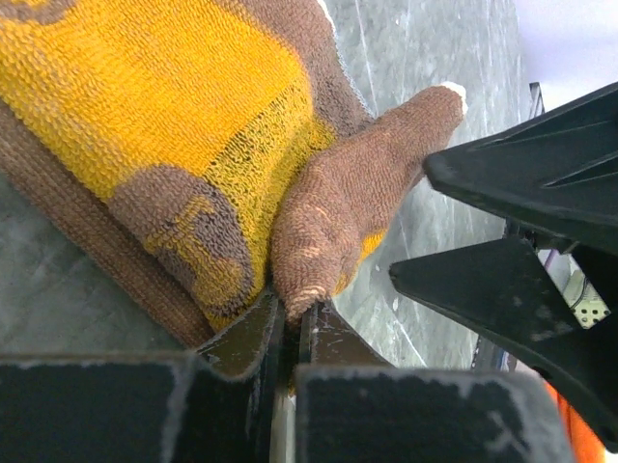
[request] Length of the straight line joining the spot at pixel (106, 89) and the spot at pixel (364, 149) (centimetres)? Round it.
[reply] Roughly 9 cm in a straight line.
[request] Straight-line distance, the spot at pixel (60, 203) to the spot at pixel (217, 118) (centimetres)? Round it.
[reply] The distance is about 5 cm.
[request] Answer this for the image: the spot at pixel (286, 320) closer to the camera than the spot at pixel (395, 174)? Yes or no?
[reply] yes
[request] Which sits further from the lens, the spot at pixel (217, 118) or the spot at pixel (364, 149)?
[reply] It would be the spot at pixel (364, 149).
